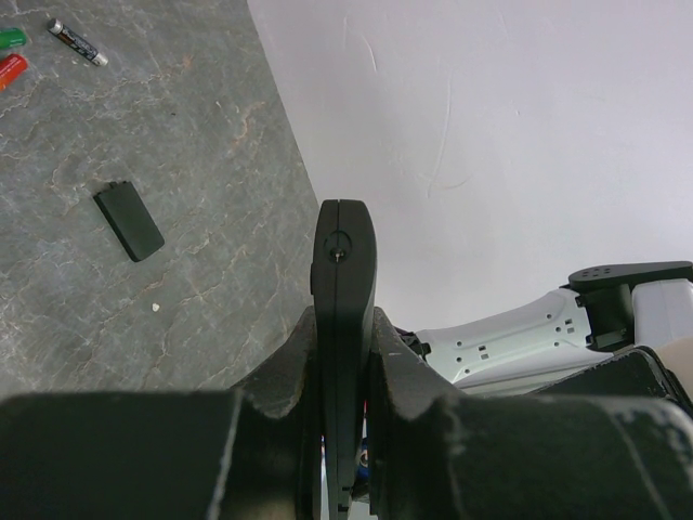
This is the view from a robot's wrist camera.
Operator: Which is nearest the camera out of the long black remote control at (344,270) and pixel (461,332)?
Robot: the long black remote control at (344,270)
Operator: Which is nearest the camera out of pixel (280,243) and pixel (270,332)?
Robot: pixel (270,332)
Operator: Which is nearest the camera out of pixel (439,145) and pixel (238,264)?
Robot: pixel (238,264)
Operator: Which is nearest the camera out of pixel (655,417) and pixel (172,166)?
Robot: pixel (655,417)
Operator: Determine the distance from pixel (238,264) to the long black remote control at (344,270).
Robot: roughly 39.3 cm
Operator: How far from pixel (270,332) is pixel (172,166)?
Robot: roughly 20.5 cm
